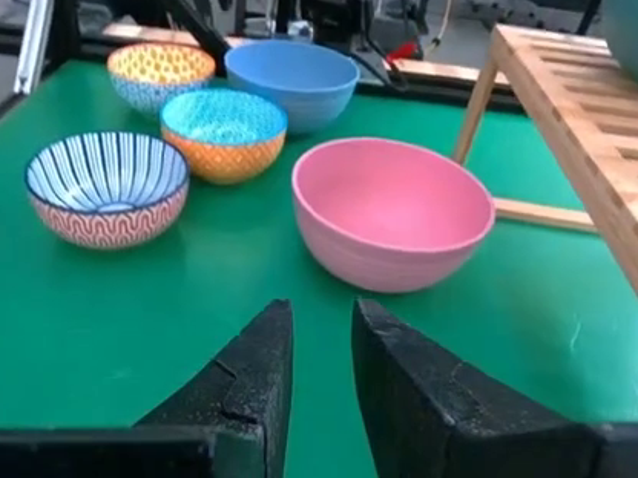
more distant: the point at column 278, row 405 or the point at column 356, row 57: The point at column 356, row 57.
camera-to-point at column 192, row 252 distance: 39 centimetres.
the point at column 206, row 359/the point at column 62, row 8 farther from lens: The point at column 62, row 8.
